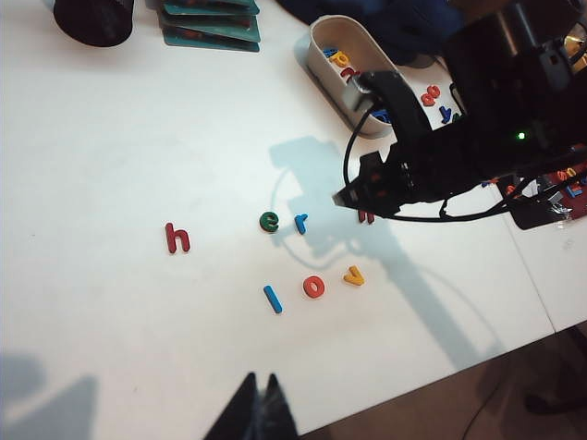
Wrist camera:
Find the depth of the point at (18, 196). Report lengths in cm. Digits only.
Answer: 39.8
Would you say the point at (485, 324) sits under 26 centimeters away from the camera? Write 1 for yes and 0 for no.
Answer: 0
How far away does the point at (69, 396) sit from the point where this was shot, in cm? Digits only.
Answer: 35.2
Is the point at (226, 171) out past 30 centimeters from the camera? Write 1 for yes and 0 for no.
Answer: 1
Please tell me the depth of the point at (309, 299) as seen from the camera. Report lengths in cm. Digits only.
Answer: 47.1
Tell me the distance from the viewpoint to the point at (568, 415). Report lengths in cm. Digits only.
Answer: 152.7
